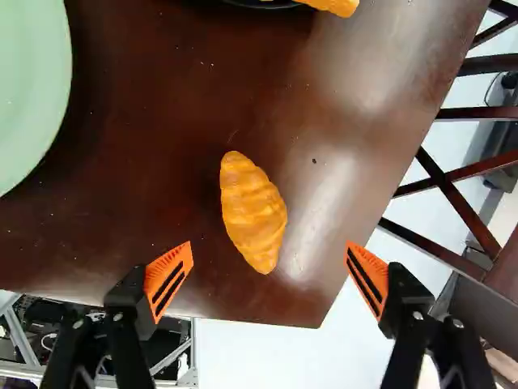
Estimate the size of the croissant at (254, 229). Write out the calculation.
Physical size ~ 12.6 cm
Opposite edges: (251, 160), (256, 271)
Size in pixels = sqrt((256 - 251)**2 + (271 - 160)**2) = 111 px
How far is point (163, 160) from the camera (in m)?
0.185
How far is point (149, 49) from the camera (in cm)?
16.0
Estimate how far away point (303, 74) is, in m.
0.206
